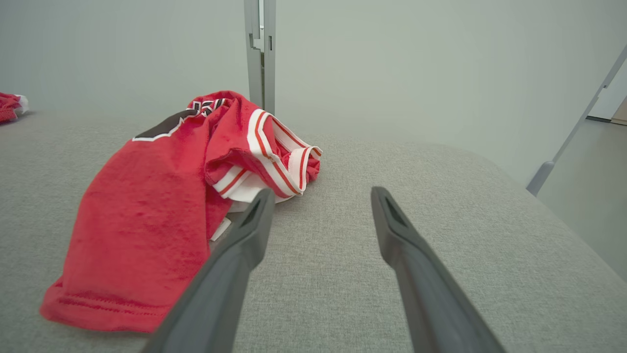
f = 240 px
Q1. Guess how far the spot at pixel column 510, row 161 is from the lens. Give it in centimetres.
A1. 81.5

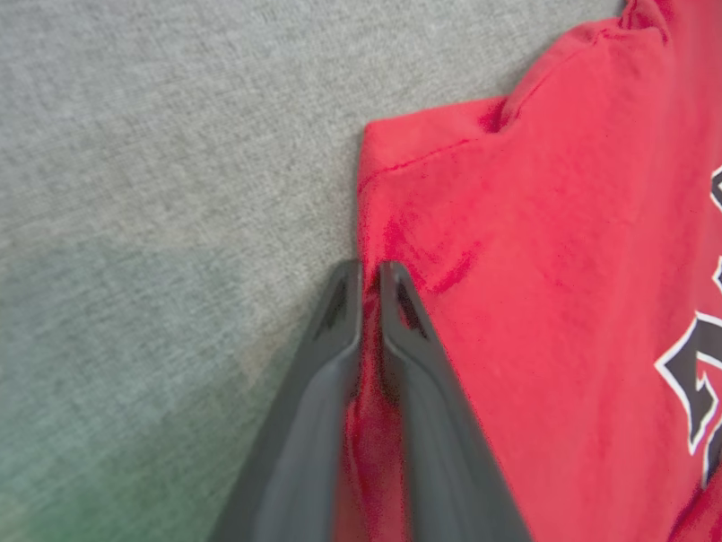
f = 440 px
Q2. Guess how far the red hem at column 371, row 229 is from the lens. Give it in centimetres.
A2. 9.9

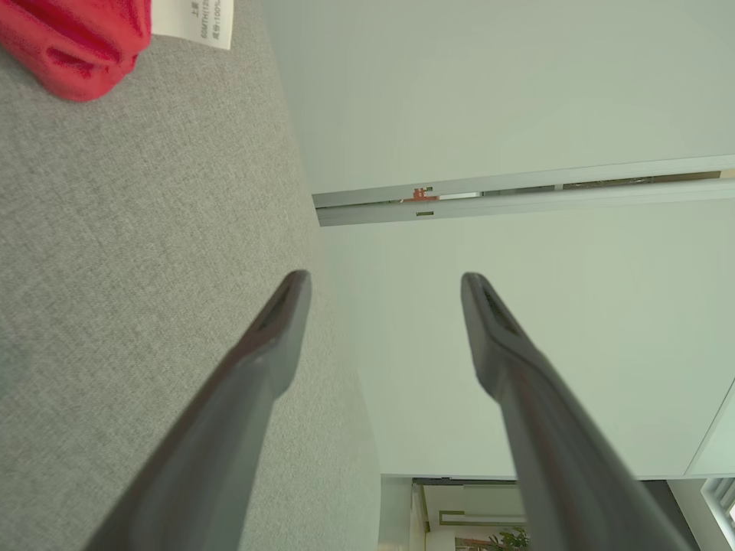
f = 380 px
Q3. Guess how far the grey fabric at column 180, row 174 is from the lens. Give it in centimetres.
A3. 20.2

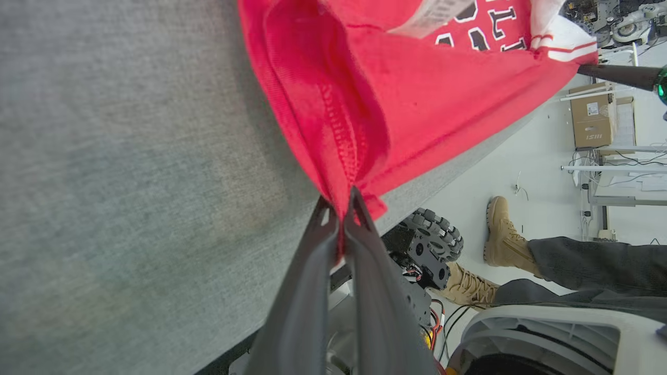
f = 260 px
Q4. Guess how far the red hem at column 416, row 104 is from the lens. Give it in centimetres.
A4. 15.2

